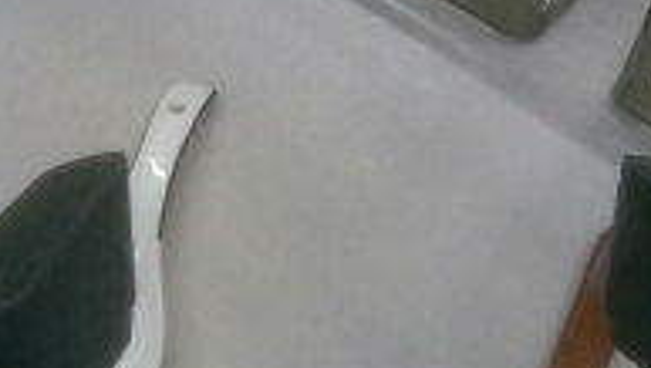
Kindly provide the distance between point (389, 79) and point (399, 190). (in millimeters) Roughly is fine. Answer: 48 millimeters
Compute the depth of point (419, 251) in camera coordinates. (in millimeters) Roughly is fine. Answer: 226 millimeters
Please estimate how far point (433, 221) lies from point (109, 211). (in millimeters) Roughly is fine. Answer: 156 millimeters
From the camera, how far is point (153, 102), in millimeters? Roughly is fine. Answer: 257 millimeters
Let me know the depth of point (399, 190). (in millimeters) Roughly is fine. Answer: 238 millimeters
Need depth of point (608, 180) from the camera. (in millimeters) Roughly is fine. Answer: 241 millimeters
